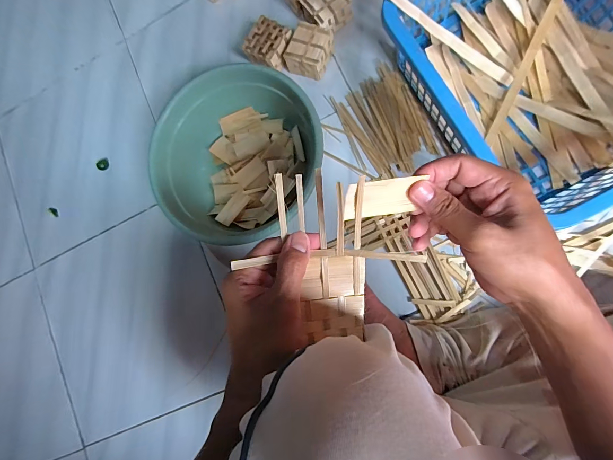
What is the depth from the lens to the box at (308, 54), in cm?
59.3
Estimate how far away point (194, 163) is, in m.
0.505
